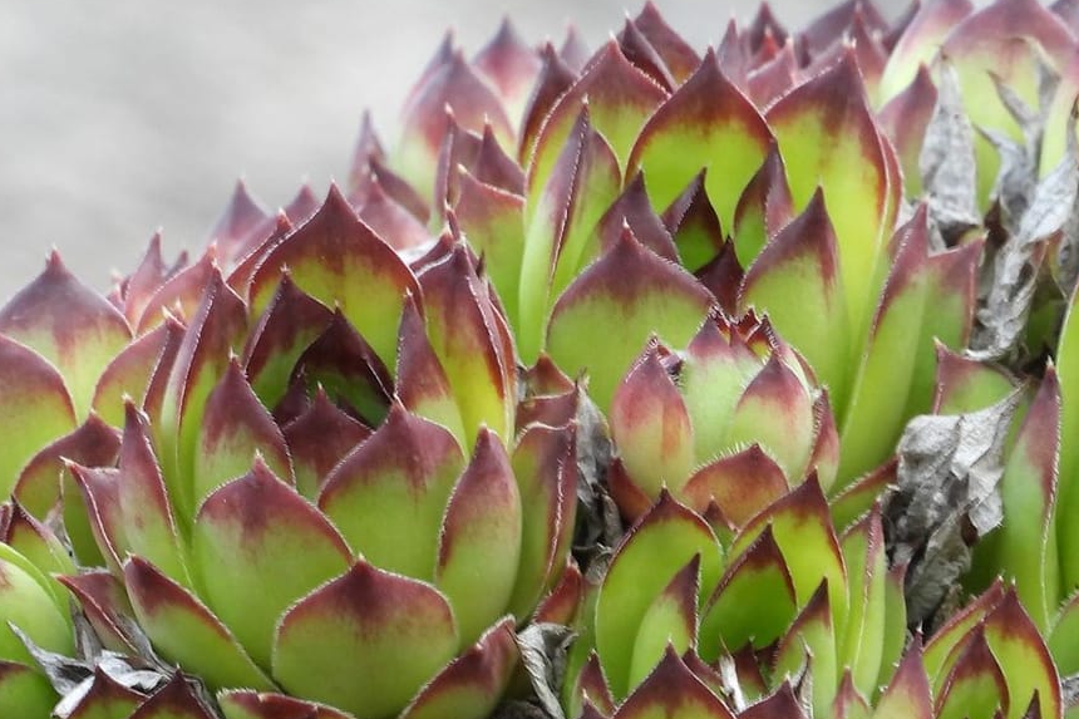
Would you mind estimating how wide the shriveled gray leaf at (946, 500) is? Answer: 1.0 centimeters
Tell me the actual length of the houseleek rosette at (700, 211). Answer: 5.3 centimeters
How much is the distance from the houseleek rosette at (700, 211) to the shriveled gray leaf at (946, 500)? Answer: 3.4 centimeters
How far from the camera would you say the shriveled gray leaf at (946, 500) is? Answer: 30.9 centimeters
